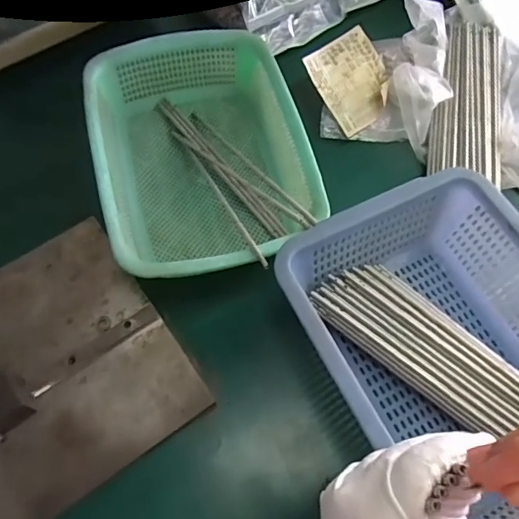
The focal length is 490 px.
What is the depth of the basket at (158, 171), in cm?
56.6
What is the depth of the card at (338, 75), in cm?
61.5
